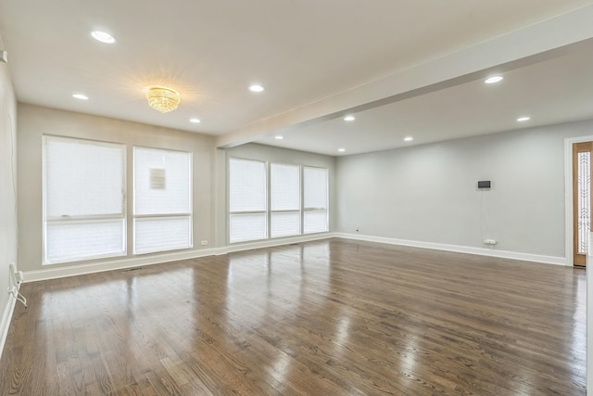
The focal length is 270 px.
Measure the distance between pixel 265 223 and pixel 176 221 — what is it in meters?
2.38

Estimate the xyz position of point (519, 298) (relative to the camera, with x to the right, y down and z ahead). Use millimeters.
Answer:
(2901, 1303, 3562)

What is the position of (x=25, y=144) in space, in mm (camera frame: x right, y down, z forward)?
(-4198, -832, 4238)

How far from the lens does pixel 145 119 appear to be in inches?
201

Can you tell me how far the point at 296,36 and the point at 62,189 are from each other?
15.2 feet

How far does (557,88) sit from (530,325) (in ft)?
10.1

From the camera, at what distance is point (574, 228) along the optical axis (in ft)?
17.1

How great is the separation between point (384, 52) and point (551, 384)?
9.94 feet

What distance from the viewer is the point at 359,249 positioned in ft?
23.2

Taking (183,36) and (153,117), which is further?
(153,117)

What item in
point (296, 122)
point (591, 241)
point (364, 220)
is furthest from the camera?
point (364, 220)

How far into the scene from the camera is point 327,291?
3816mm

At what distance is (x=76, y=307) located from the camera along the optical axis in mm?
3271

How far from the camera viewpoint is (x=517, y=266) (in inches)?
205

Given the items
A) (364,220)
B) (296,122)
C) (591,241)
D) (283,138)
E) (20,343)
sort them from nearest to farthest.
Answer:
(591,241) → (20,343) → (296,122) → (283,138) → (364,220)

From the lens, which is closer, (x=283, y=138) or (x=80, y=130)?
(x=80, y=130)

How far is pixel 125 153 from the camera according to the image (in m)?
5.21

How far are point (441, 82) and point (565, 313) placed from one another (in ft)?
9.53

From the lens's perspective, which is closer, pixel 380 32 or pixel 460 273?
pixel 380 32

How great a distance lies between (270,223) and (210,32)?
5605mm

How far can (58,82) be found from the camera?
3.45m

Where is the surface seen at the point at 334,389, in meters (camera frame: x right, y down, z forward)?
(0.25, 1.28, 1.84)

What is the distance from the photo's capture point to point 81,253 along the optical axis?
15.6 feet
